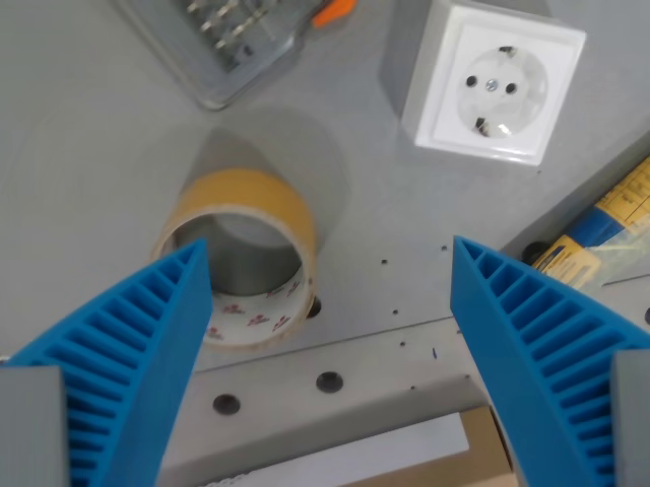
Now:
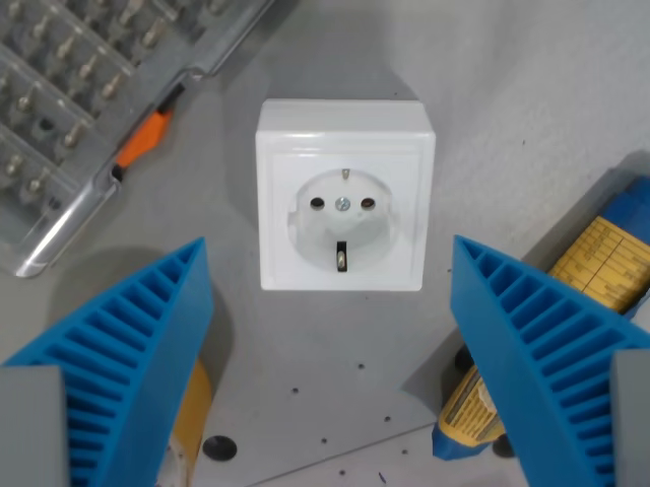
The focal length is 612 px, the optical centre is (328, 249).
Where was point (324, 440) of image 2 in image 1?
[395, 311]
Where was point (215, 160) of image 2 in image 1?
[378, 41]
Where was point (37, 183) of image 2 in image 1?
[241, 28]
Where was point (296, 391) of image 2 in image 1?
[385, 262]
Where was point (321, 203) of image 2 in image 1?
[474, 82]
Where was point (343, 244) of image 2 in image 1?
[482, 120]
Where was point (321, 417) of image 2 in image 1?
[399, 290]
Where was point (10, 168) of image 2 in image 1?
[223, 11]
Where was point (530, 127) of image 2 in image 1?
[632, 59]
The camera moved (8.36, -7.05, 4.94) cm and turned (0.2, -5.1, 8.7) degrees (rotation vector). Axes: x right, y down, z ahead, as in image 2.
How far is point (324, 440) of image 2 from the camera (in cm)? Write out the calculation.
In image 1: (395, 311)
Lens distortion: small
Without the rotation = (395, 311) rotated by (-0.2, 5.1, -8.7) degrees = (460, 299)
Parallax in y = 299 - 440 = -141 px
Pixels from centre = 299 - 249 = 50 px
Depth = (focal length * move down - pixels from centre * move ahead) / parallax = (612 * (-7.05) - 50 * 4.94) / (-141) = (-4314.6 - 247) / (-141) = -4561.6 / (-141) = 32.4 cm
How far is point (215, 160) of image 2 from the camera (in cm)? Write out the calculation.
In image 1: (378, 41)
Lens distortion: small
Without the rotation = (378, 41) rotated by (-0.2, 5.1, -8.7) degrees = (401, 32)
Parallax in x = 401 - 215 = 186 px
Pixels from centre = 401 - 328 = 73 px
Depth = (focal length * move right - pixels from centre * move ahead) / parallax = (612 * 8.36 - 73 * 4.94) / 186 = (5116.32 - 360.62) / 186 = 4755.7 / 186 = 25.6 cm
